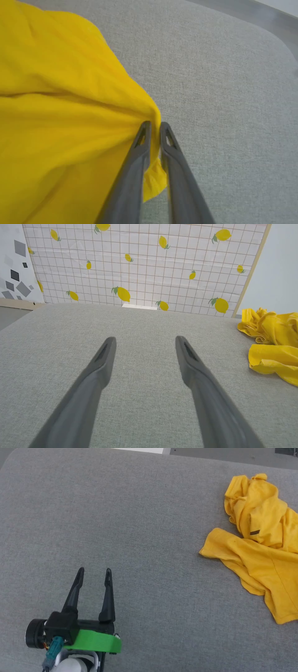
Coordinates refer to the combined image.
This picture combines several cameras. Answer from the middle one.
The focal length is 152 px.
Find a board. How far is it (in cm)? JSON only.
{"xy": [144, 264], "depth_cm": 81.5}
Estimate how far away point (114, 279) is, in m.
0.883
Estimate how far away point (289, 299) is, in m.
0.948
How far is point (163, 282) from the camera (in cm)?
85.2
